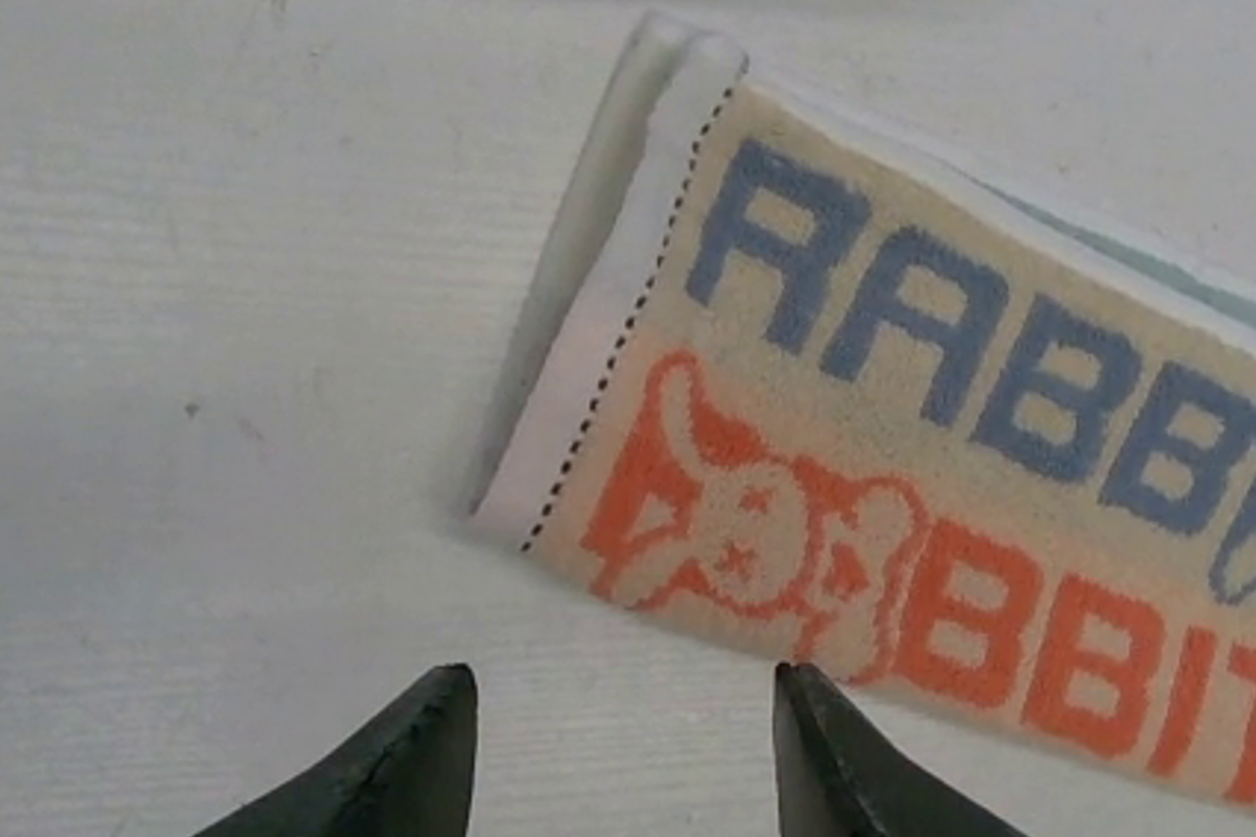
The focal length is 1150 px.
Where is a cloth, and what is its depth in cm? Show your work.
Location: (897, 425)
Edges: (1012, 733), (1203, 276)
Apparent span = sqrt((1203 - 1012)^2 + (733 - 276)^2) = 495 px
True span ≈ 13.0 cm
Distance from the camera = focal length * true span / apparent span = 1150 * 13.0 / 495 = 30.2 cm
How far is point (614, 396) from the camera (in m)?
0.26
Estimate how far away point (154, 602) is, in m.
0.24
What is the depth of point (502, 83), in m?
0.25
